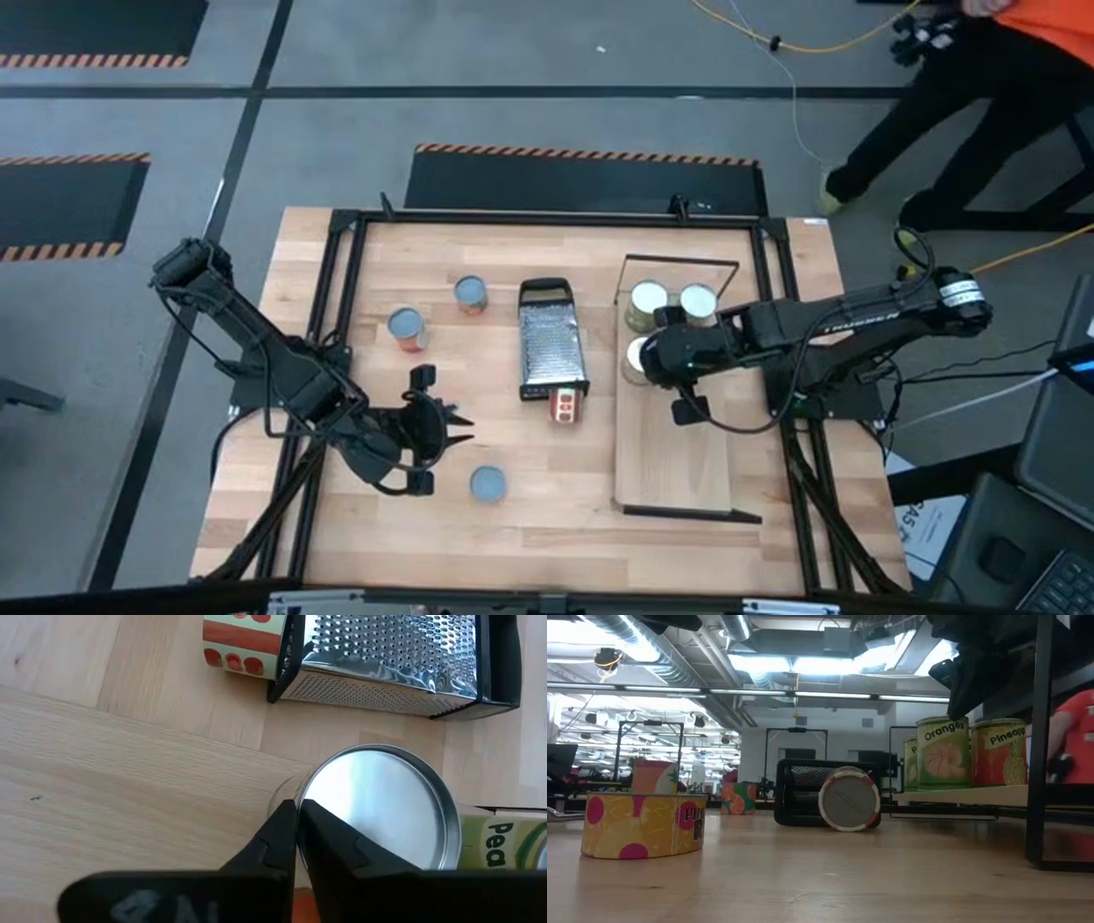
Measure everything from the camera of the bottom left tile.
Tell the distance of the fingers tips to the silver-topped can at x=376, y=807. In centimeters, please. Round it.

3 cm

